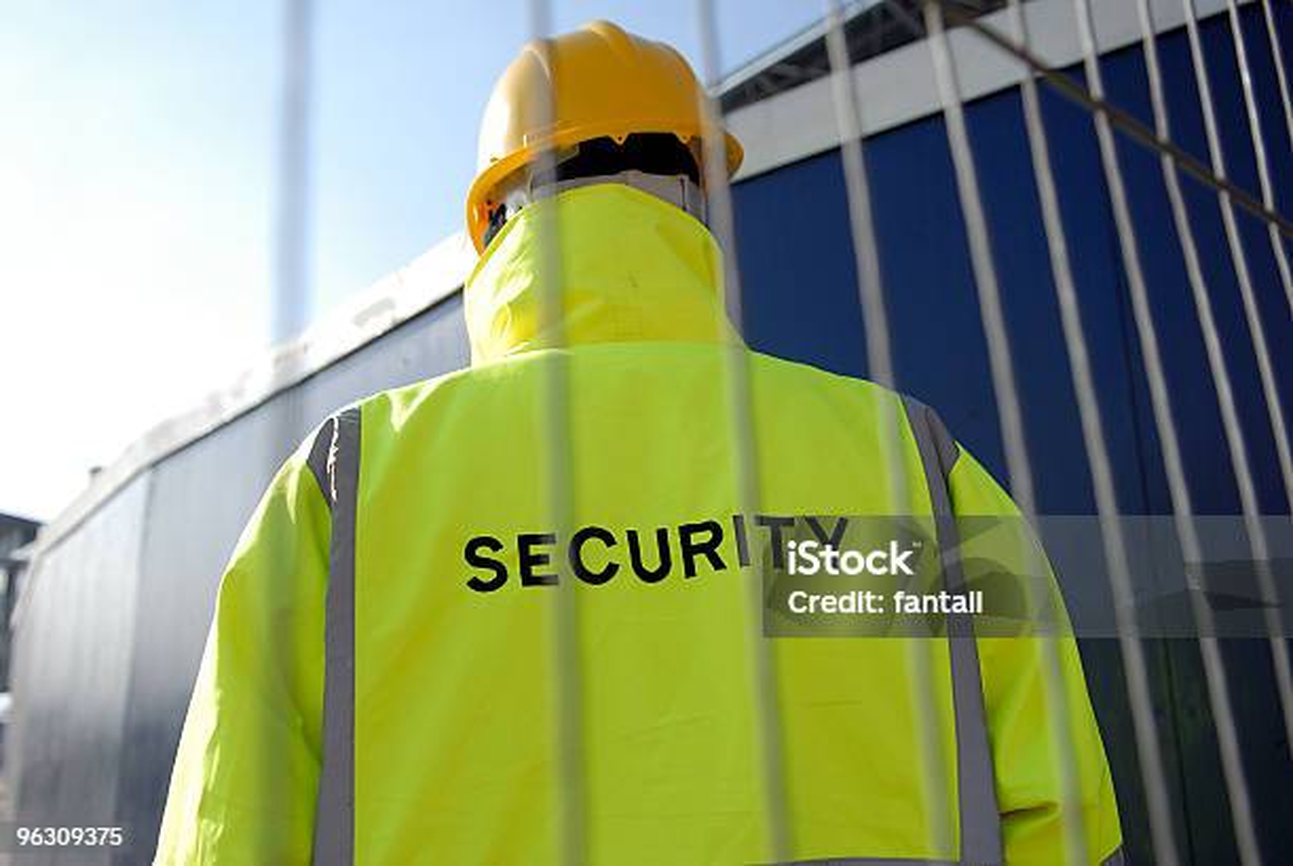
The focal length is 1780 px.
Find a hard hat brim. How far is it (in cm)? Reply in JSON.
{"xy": [563, 142], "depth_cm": 158.5}
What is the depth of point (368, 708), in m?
1.194
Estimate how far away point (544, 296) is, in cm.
135.8
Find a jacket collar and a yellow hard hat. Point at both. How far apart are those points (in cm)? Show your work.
Jacket collar: pixel (598, 277), depth: about 137.1 cm
Yellow hard hat: pixel (582, 104), depth: about 165.8 cm
Difference across the image: about 18.8 cm
Depth difference = 165.8 - 137.1 = 28.7 cm
Distance = sqrt(difference across the image^2 + depth difference^2) = sqrt(18.8^2 + 28.7^2) = 34.3 cm
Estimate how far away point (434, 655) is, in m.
1.209
